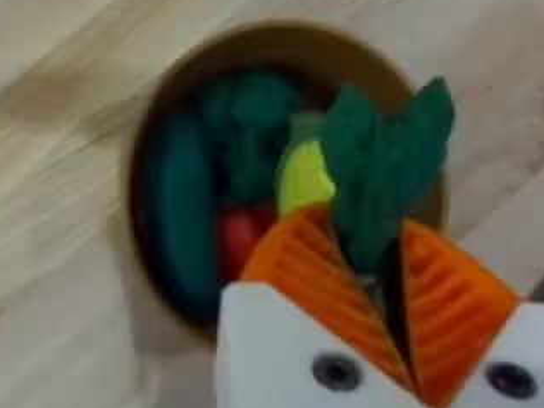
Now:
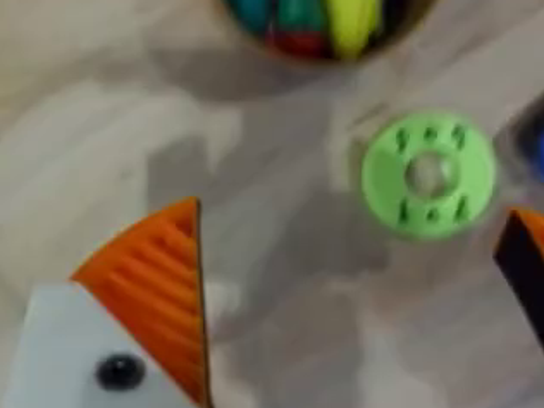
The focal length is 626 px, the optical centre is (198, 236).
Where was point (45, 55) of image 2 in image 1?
out of view
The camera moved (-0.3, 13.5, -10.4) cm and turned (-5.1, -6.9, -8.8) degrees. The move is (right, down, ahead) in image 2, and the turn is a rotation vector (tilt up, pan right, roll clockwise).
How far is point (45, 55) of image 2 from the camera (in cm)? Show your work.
Match in image 1: out of view, so can't triangulate
Depth by eye ≈ 46.7 cm
